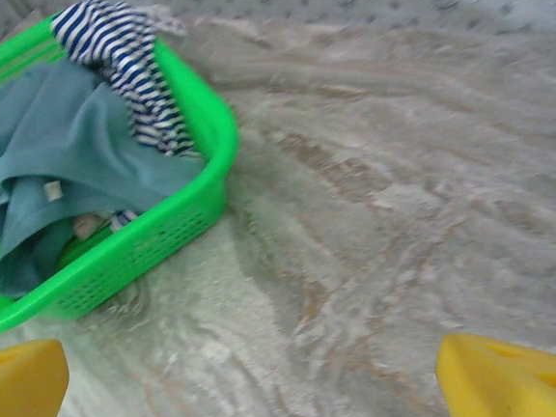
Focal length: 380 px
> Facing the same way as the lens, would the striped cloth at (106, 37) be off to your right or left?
left
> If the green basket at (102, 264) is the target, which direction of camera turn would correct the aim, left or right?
left
